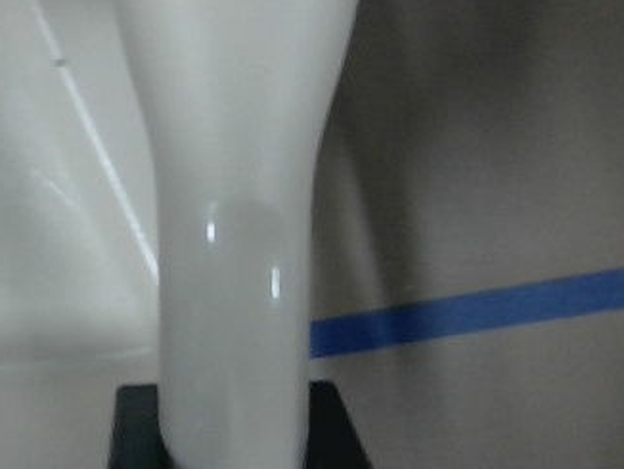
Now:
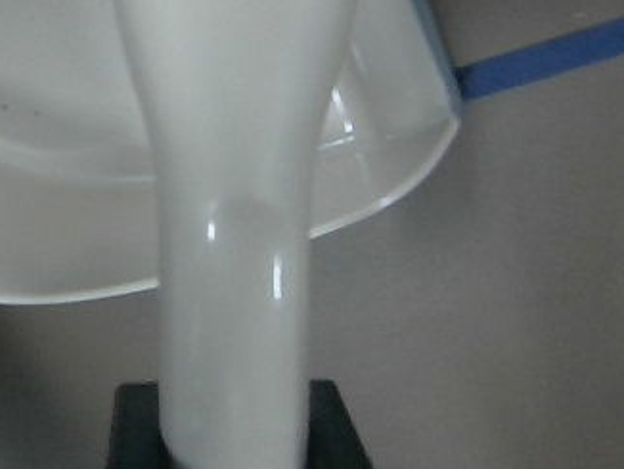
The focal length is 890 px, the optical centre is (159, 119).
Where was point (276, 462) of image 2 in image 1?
moved
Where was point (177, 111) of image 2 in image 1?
moved
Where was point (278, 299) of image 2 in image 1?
moved
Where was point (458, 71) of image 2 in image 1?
hidden
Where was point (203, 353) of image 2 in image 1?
moved
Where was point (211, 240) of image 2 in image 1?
moved
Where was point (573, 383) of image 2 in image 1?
out of view
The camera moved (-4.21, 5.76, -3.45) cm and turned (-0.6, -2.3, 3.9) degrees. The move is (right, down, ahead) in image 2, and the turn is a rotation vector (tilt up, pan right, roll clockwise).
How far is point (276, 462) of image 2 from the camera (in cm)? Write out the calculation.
In image 1: it moved, so can't triangulate
Depth ≈ 13.0 cm
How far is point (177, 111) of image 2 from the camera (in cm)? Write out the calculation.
In image 1: it moved, so can't triangulate
Depth ≈ 13.1 cm
